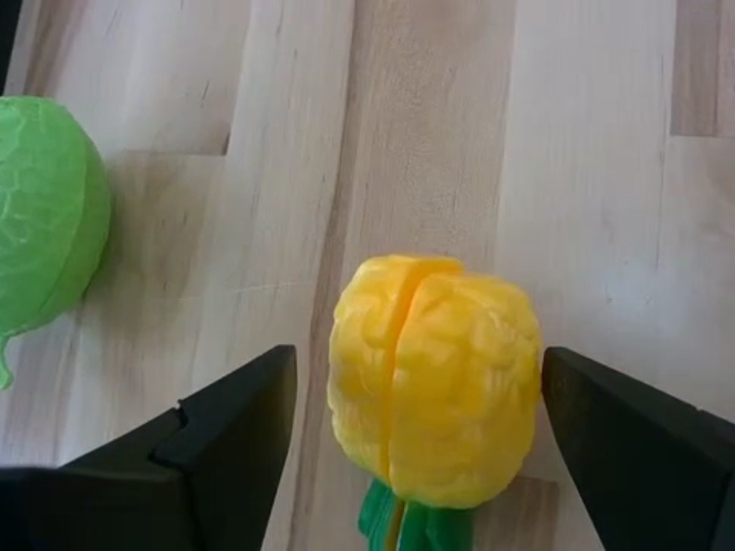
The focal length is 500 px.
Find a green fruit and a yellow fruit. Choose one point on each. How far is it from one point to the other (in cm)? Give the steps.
Green fruit: at (6, 204), depth ≈ 12.6 cm
Yellow fruit: at (435, 357), depth ≈ 9.8 cm
Difference across the image ≈ 11.3 cm
Depth difference = 12.6 − 9.8 = 2.8 cm
Distance = √(difference across the image² + depth difference²) = √(11.3² + 2.8²) = 11.6 cm
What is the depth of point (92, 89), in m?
0.177
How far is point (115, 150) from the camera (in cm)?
17.2
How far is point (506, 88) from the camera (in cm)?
14.7
